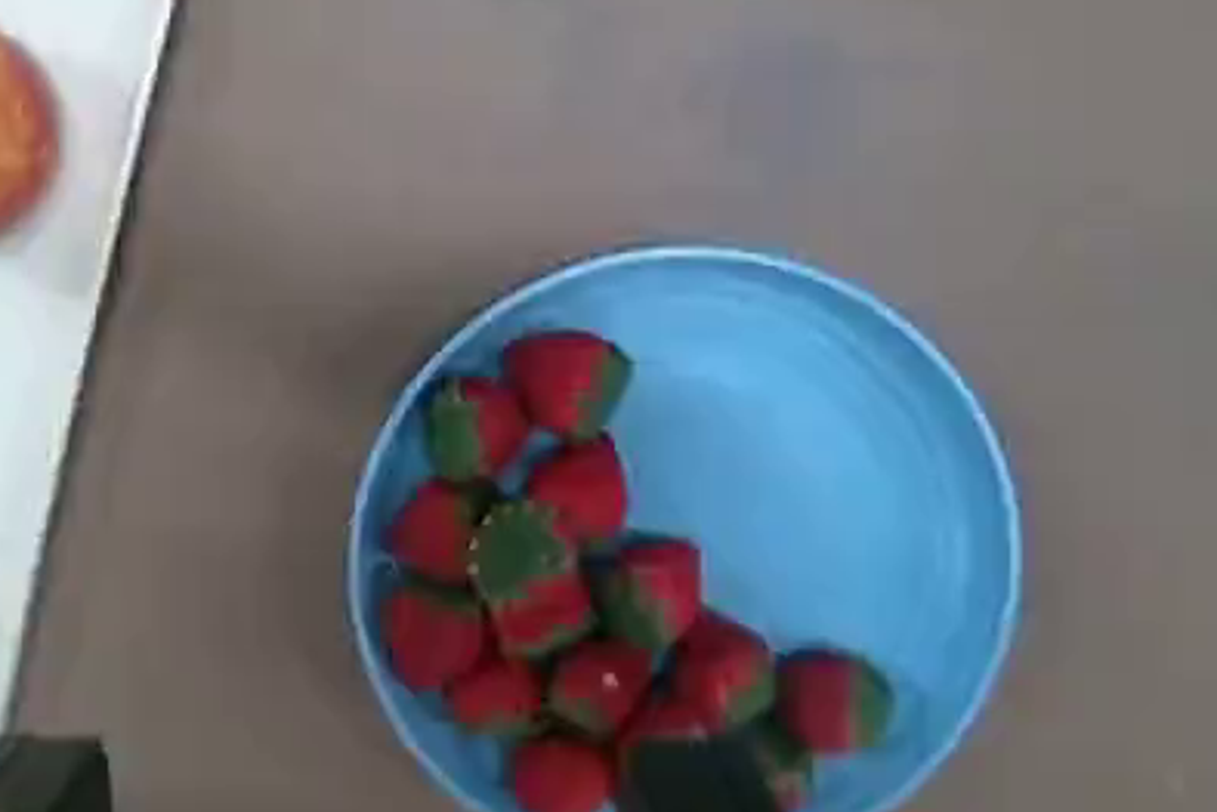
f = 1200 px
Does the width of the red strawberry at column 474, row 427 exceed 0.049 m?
nope
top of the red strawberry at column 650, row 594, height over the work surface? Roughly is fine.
Its top is 0.04 m up.
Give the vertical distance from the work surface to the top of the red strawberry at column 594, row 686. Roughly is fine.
Its top is 0.03 m up.
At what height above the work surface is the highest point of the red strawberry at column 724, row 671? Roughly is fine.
Its top is 0.04 m up.
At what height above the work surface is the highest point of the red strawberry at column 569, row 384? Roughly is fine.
Its top is 0.03 m up.
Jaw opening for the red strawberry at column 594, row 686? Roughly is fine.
0.03 m wide.
